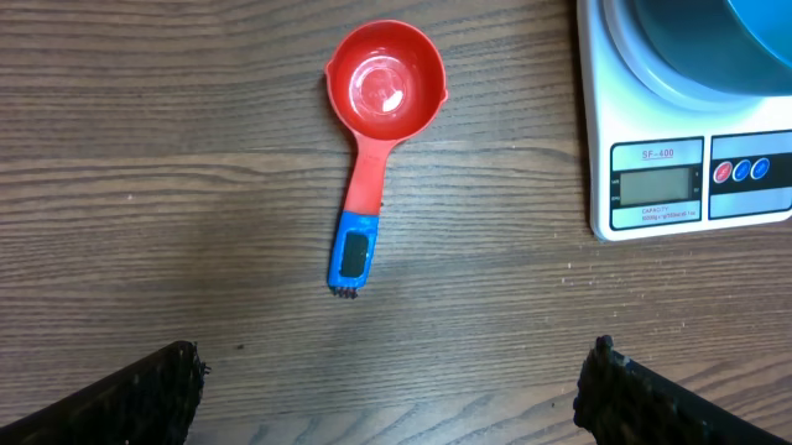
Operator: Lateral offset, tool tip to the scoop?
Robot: 0.8 cm left or so.
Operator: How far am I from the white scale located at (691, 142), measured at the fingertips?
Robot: Looks like 26.4 cm.
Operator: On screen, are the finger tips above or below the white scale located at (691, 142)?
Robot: The finger tips appear below the white scale located at (691, 142) in the shot.
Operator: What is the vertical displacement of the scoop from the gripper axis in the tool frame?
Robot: Looks like 4.9 cm up.
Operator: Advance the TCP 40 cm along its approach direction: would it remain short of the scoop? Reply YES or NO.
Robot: NO
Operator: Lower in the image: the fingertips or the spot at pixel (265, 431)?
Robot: In the image, the spot at pixel (265, 431) appears lower than the fingertips.
